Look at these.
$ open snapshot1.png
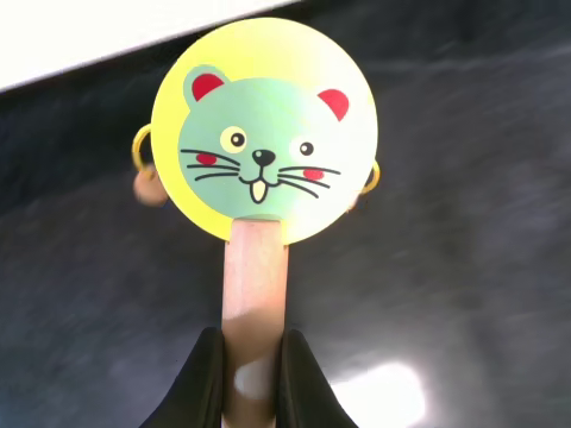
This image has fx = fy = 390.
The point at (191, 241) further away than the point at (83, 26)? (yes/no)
yes
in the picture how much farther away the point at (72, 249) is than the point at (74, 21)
2.6 inches
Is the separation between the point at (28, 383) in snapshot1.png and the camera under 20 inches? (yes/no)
yes
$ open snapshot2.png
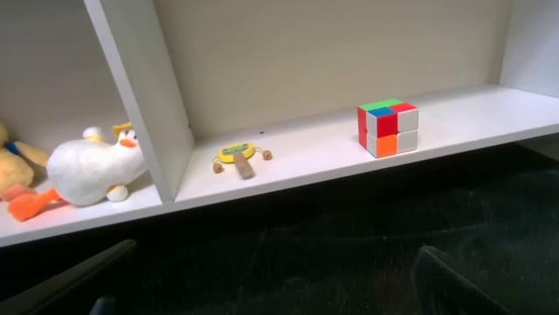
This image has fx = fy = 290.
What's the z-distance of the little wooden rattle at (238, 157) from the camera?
14.6 inches
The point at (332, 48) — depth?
18.3 inches
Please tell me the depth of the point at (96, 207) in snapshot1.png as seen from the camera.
8.9 inches
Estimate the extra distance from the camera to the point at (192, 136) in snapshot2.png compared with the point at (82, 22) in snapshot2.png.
4.0 inches
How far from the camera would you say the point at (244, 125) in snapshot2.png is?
19.6 inches
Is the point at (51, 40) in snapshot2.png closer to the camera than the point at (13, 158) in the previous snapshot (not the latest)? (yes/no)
no
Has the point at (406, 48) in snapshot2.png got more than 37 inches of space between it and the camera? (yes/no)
no
